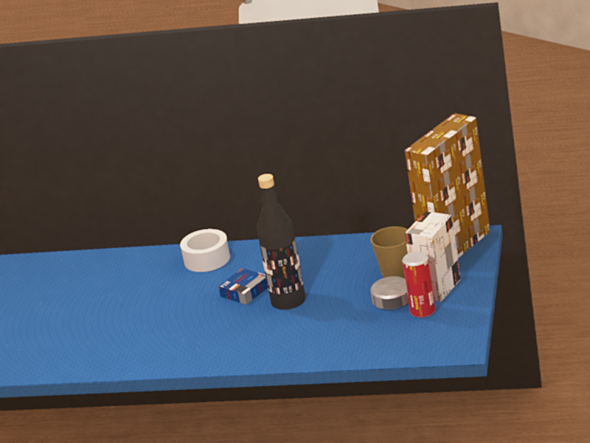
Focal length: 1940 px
Operator: camera to the box at <243, 286> distance pls
A. 4.2 m
B. 6.2 m
Robot: A
Operator: camera to the point at <428, 174> distance pls
A. 4.1 m
B. 6.9 m
Robot: A
Operator: camera to the can at <389, 293> distance pls
A. 27.9 m
B. 14.7 m
C. 4.1 m
D. 7.7 m
Robot: C
Operator: camera to the point at <82, 289> distance pls
A. 0.5 m
B. 1.0 m
C. 2.0 m
D. 4.3 m
Robot: D
Operator: camera to the point at <133, 67> distance pls
A. 4.6 m
B. 2.4 m
Robot: A
Operator: camera to the point at <237, 278> distance pls
A. 8.6 m
B. 4.2 m
C. 17.5 m
Robot: B
Operator: If I'm looking through this camera, how far away is the point at <400, 118>?
A. 4.6 m
B. 1.4 m
C. 3.1 m
D. 2.1 m
Robot: A
